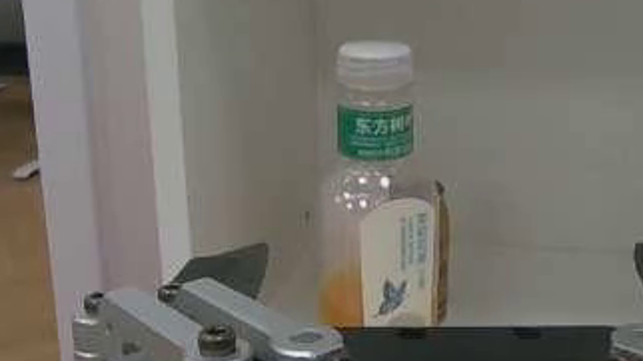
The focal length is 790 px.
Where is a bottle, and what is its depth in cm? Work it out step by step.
Position in the image: (380, 216)
Endpoints: (324, 184), (434, 184)
Size in the image = 434 - 324 = 110 px
Real size ~ 5.9 cm
Depth = focal length * real size / size in the image = 790 * 5.9 / 110 = 42.4 cm
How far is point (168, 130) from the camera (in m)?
0.40
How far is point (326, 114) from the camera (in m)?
0.64
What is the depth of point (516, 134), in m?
0.62
